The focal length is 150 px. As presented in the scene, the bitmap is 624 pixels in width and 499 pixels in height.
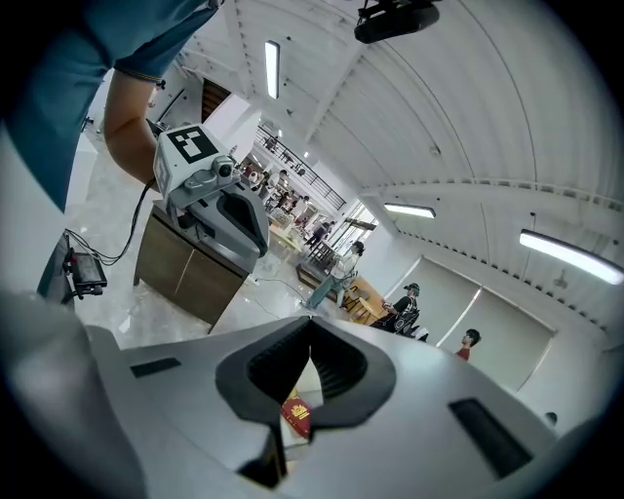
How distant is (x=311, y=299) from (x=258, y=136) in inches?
302.41

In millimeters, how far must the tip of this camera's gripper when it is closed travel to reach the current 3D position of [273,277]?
2835

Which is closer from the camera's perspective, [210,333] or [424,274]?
[210,333]

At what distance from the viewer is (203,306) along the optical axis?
91.8 cm

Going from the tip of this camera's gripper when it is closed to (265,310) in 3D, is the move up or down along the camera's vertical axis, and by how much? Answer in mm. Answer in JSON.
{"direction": "down", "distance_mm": 790}

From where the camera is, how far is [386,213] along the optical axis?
3864 mm

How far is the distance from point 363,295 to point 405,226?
7.404ft

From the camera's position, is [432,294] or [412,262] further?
[412,262]

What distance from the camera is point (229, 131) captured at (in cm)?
267.5

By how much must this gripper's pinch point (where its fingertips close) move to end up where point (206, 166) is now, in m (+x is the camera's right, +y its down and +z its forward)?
(-0.126, -0.155, 0.040)

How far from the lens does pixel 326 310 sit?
3092mm

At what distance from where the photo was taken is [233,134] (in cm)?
280.8

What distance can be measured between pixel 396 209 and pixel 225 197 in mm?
3024

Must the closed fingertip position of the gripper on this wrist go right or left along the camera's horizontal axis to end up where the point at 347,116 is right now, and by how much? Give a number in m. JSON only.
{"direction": "right", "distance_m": 0.539}

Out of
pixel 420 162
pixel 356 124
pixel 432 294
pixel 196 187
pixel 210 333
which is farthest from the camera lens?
pixel 432 294

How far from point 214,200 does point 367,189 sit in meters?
3.81

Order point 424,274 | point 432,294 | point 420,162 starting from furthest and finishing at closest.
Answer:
point 424,274, point 432,294, point 420,162

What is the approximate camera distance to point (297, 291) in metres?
2.96

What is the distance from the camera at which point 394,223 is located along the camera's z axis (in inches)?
158.11

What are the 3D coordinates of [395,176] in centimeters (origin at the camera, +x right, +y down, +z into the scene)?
(149.2, -127.7, 230.2)

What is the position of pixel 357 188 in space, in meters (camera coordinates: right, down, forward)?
(1.159, -1.532, 3.577)

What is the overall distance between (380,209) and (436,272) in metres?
2.17

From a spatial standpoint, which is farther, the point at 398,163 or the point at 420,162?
the point at 398,163

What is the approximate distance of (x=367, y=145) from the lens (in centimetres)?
211.6

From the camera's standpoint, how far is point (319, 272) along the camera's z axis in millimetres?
4456

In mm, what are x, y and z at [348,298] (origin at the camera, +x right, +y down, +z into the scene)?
(1037, 1477, 4052)

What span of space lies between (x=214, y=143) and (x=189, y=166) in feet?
0.18
